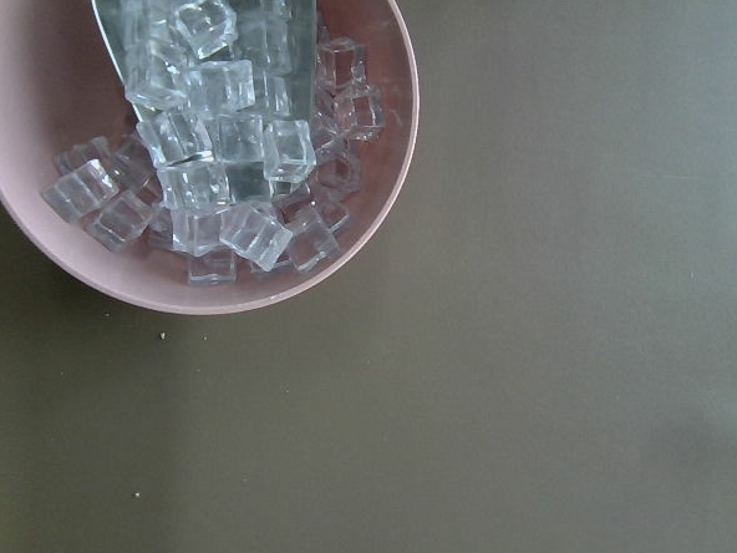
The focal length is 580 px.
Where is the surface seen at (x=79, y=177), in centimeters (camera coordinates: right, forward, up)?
(-14.2, 28.3, 4.9)

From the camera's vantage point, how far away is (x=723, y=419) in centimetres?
40.3

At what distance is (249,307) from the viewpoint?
0.267 m

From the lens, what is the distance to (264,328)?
1.189 feet

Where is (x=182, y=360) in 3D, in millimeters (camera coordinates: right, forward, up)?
(-115, 357, -52)

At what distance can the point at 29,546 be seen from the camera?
1.147 feet

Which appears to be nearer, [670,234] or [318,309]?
[318,309]

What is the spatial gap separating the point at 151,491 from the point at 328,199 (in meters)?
0.212

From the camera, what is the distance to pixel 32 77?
281mm

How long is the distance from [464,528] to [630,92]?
31.3 cm

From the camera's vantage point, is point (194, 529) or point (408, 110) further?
point (194, 529)

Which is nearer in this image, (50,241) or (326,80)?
(50,241)

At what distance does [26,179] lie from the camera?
0.890ft

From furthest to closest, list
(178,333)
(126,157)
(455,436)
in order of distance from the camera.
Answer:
(455,436)
(178,333)
(126,157)

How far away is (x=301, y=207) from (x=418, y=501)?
8.21 inches

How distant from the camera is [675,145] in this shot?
392mm

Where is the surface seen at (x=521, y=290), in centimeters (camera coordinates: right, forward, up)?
(10.1, 38.2, -1.0)

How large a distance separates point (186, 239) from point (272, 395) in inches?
5.02

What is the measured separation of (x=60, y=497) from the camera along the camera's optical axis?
35.1 cm

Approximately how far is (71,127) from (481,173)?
0.243 metres

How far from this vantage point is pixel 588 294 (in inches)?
15.28

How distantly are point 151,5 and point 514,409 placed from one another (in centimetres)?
31.4

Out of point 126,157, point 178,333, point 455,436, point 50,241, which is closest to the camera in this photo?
point 50,241
